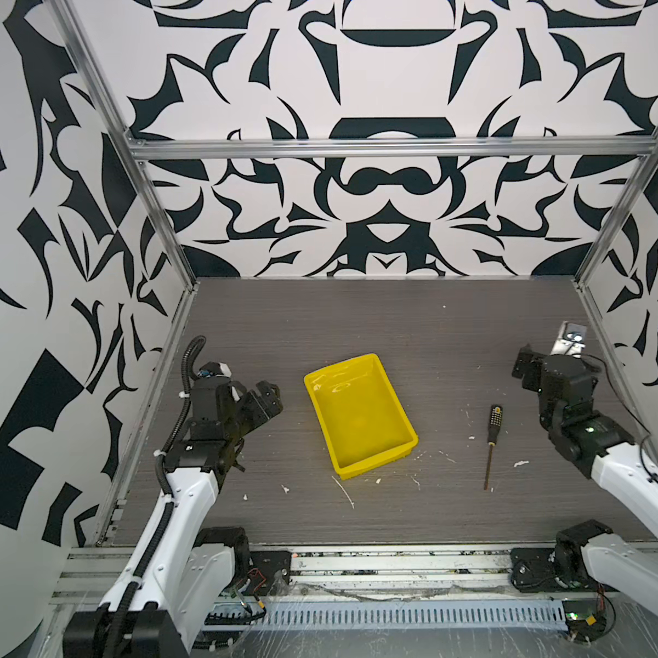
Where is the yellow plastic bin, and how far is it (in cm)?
(363, 423), 95.5 cm
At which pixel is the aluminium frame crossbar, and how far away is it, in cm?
(130, 148), 93.5 cm
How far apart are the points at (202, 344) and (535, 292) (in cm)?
98.1
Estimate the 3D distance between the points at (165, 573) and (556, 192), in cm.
111.3
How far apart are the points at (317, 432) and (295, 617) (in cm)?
31.4
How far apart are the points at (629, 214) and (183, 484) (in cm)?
115.9
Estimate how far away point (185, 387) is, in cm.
62.7
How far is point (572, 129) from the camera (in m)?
0.94
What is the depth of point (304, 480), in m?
0.87
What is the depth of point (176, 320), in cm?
121.0
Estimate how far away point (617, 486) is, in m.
0.54
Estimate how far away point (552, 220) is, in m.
1.13
